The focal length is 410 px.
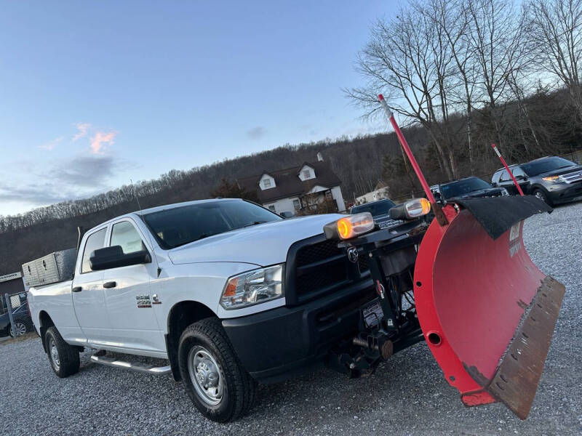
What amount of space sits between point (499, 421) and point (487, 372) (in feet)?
1.53

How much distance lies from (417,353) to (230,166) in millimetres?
69923

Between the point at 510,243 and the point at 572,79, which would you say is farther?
the point at 572,79

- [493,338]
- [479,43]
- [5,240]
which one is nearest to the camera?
[493,338]

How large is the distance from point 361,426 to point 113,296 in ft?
9.04

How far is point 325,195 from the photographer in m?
42.3

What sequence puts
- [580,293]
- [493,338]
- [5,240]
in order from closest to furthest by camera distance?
[493,338]
[580,293]
[5,240]

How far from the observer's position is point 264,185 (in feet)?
160

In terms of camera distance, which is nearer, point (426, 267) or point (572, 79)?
point (426, 267)

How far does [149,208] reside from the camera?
4.67m

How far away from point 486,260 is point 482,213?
1.06 m

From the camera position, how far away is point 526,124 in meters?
34.2

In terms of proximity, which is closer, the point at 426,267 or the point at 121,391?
the point at 426,267

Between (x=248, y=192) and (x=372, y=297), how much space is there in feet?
122

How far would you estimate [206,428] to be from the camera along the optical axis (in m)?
3.36

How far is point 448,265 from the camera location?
256 centimetres

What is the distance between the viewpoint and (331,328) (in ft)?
9.61

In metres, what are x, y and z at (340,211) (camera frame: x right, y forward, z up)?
(5.73, 47.41, 0.79)

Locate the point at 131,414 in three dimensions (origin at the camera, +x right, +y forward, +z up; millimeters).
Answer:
(-1590, 4105, -1960)

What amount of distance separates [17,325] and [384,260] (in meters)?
16.7

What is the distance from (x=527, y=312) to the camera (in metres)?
3.16

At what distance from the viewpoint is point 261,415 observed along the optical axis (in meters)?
3.38

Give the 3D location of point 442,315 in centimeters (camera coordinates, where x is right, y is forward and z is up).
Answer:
(89, 242, -57)
